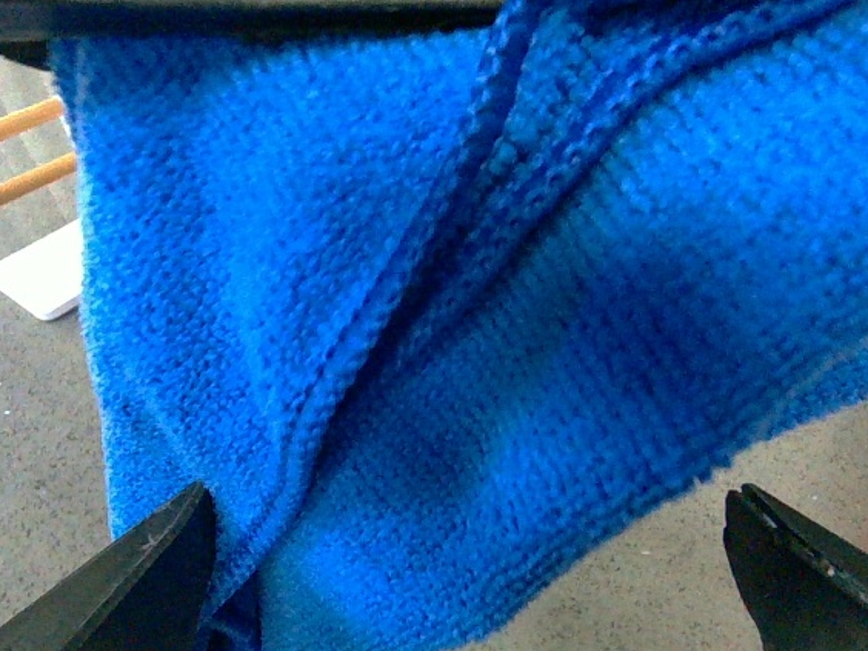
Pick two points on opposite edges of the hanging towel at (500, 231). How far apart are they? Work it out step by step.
True span ≈ 6.6 cm
Endpoints: (477, 31), (541, 588)
Span in the image = √((541 − 477)² + (588 − 31)²) = 561 px
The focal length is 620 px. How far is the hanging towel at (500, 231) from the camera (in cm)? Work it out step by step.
Distance = focal length × true span ÷ span in the image = 620 × 6.6 ÷ 561 = 7.3 cm
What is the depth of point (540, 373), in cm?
7.1
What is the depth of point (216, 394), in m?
0.090
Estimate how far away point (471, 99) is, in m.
0.064
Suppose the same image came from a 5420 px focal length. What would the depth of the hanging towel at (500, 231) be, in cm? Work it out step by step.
Distance = focal length × true span ÷ span in the image = 5420 × 6.6 ÷ 561 = 63.8 cm
